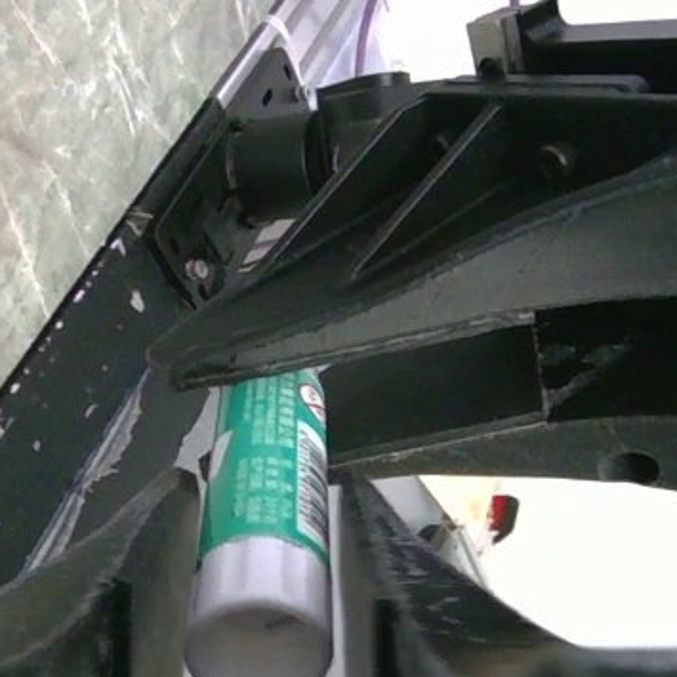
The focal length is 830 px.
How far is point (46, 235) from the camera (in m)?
0.40
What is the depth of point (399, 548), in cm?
10.4
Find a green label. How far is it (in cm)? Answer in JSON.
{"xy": [266, 468], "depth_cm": 12.2}
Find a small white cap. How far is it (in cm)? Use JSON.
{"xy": [260, 607], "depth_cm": 9.9}
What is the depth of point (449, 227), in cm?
14.6
